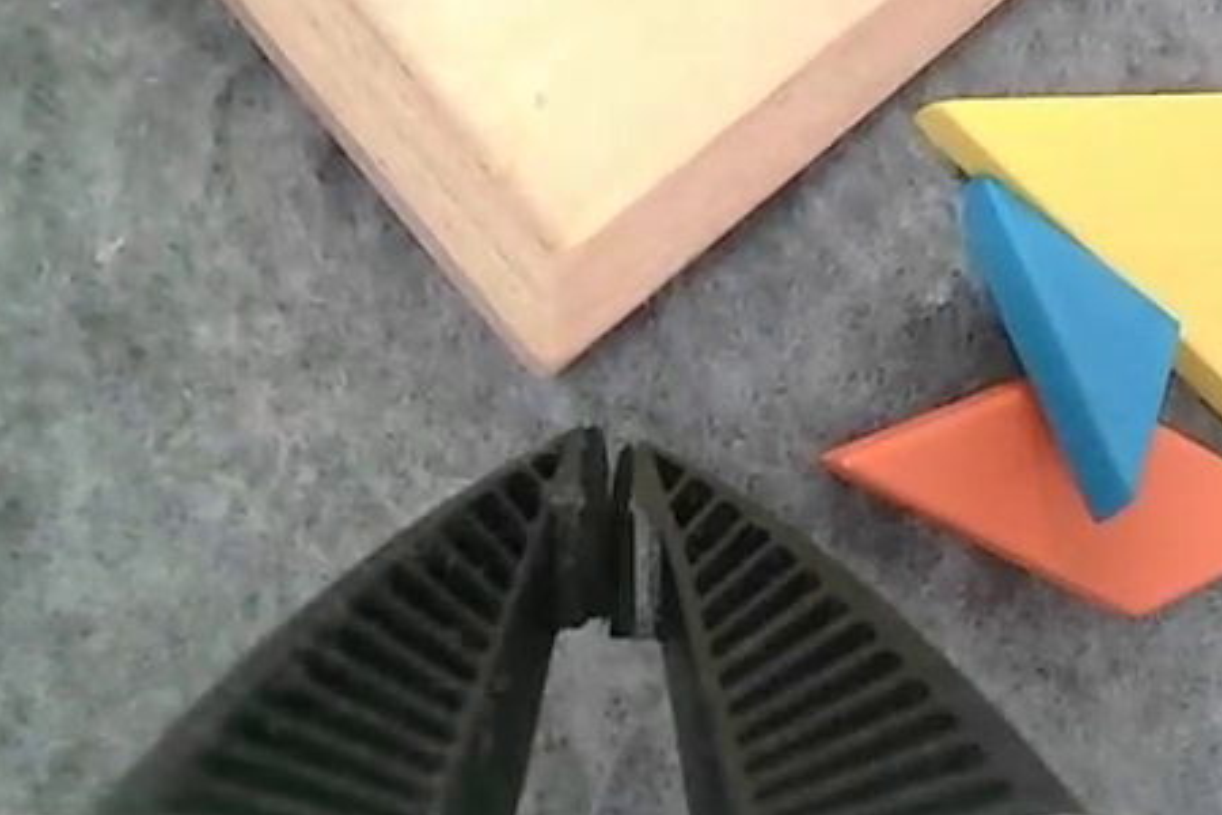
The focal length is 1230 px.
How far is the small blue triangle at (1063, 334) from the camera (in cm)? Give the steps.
Actual span ~ 1.9 cm
Edge pixels: (1017, 357), (1144, 296)
Span in the image = sqrt((1144 - 1017)**2 + (357 - 296)**2) = 141 px
Depth = focal length * actual span / span in the image = 1230 * 1.9 / 141 = 16.6 cm
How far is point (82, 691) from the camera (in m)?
0.134
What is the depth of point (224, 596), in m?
0.140
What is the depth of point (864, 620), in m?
0.098
